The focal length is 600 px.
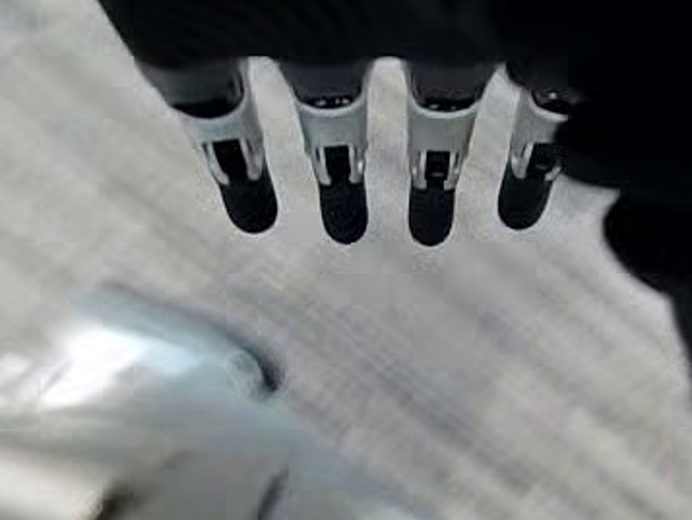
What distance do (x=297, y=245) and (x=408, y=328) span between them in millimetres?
139

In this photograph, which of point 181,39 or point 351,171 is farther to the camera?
point 351,171

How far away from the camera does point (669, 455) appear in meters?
0.622

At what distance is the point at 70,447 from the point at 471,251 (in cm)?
52.6

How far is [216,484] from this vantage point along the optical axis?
0.181 m

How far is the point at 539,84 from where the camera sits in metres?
0.066

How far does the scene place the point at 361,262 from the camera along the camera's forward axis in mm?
634

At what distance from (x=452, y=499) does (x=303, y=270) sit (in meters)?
0.278

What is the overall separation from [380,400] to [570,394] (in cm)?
21.2

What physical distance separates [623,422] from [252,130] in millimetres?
605

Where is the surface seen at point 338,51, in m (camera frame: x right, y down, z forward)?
(-0.001, -0.028, 0.090)

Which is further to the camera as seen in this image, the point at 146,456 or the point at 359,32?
the point at 146,456

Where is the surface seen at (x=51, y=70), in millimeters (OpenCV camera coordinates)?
(-268, -168, 646)

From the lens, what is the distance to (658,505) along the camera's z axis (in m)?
0.605

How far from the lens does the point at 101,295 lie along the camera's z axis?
59.7 centimetres

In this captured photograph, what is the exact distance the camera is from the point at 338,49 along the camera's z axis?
3.50 inches

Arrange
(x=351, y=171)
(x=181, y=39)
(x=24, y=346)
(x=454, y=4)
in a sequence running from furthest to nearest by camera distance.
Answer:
1. (x=24, y=346)
2. (x=351, y=171)
3. (x=181, y=39)
4. (x=454, y=4)

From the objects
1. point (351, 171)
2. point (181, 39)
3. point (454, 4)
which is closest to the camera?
point (454, 4)

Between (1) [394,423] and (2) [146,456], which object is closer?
(2) [146,456]

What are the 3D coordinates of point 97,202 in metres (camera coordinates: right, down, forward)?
(-0.226, -0.048, 0.619)

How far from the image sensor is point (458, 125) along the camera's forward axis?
15.0 centimetres

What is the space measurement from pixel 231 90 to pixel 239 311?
1.595ft

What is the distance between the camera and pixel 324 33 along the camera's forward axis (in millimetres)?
84
